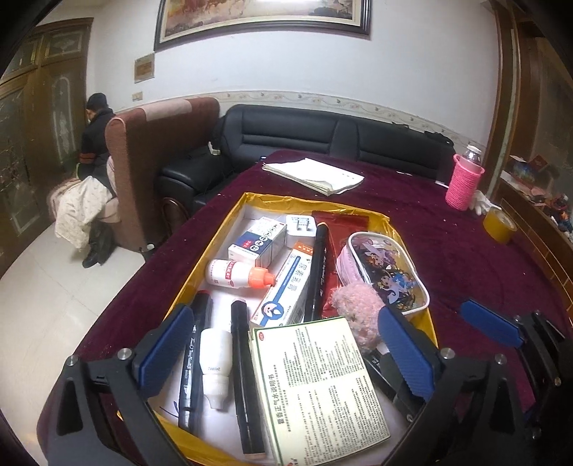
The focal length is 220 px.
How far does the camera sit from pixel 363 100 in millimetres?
1342

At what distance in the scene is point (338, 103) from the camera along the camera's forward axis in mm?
1402

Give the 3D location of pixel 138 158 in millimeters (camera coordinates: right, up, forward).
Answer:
(-798, 450, 935)

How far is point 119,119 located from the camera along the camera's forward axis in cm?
73.3

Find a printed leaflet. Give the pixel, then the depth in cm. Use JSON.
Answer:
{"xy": [319, 387], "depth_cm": 11.3}

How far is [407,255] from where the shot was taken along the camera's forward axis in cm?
21.7

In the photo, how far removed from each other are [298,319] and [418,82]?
1.883m

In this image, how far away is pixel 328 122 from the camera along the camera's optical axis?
4.312ft

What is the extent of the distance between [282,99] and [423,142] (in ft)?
3.668

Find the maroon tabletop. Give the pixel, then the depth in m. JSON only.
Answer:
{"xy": [466, 258], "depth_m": 0.309}

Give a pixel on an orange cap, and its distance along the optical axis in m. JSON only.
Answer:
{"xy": [259, 277], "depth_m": 0.205}

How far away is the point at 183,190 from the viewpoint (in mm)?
1125

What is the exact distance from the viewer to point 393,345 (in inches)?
3.39

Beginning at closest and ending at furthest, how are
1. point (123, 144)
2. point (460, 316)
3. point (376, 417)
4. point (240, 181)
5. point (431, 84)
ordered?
point (376, 417) < point (460, 316) < point (240, 181) < point (123, 144) < point (431, 84)

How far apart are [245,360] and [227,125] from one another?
1.605m

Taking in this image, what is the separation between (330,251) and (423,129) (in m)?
1.759

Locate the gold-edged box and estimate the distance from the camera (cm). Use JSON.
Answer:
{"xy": [315, 203], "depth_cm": 31.8}

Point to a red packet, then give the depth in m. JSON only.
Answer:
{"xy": [340, 222], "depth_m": 0.305}

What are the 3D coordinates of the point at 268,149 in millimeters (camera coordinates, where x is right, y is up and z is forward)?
(-119, 617, 1387)

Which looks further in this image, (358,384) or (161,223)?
(161,223)

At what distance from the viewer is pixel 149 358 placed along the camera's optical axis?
63 mm
